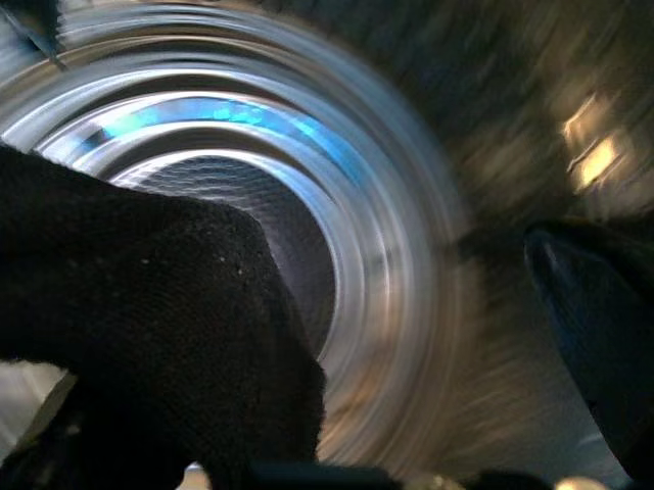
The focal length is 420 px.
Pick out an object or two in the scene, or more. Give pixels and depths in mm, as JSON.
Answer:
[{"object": "black cloth", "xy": [134, 307], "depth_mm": 54}]

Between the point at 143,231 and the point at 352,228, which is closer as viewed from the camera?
the point at 143,231

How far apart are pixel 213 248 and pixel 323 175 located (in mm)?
440

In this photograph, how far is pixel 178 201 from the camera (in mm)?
71

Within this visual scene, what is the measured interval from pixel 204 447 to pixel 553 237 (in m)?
0.077

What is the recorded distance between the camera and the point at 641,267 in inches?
2.62

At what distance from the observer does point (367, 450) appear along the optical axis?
455 millimetres

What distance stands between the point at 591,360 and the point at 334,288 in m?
0.443

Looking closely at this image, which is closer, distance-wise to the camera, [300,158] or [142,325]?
[142,325]

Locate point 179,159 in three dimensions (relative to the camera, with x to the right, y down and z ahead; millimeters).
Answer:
(-171, -93, 476)

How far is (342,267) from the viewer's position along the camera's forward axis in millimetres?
498

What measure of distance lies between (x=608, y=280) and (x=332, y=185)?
0.443 m

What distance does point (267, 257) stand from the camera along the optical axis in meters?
0.133

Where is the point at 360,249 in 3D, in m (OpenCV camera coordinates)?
(0.041, 0.012, 0.505)

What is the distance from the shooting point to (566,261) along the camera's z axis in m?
0.083

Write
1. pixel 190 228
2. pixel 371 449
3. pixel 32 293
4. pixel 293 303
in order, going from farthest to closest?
pixel 371 449, pixel 293 303, pixel 190 228, pixel 32 293

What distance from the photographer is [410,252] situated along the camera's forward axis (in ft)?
1.647

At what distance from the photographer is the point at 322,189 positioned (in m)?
0.508
